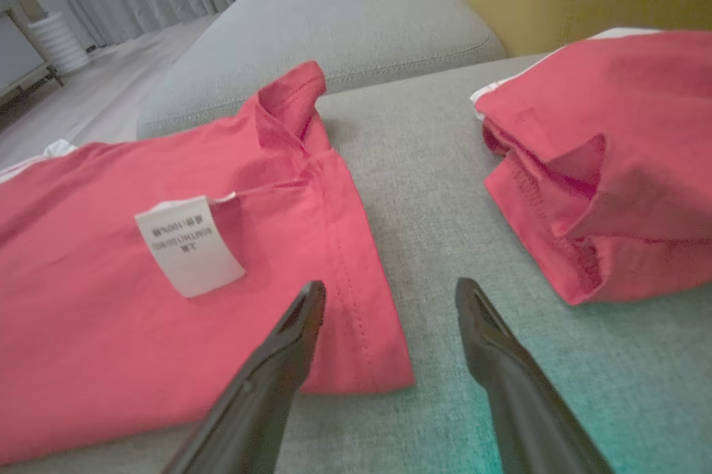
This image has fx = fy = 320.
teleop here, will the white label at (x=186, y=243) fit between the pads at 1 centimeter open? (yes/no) No.
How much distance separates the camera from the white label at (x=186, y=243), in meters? 0.113 meters.
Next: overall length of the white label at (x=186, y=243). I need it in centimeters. 3.7 centimeters.
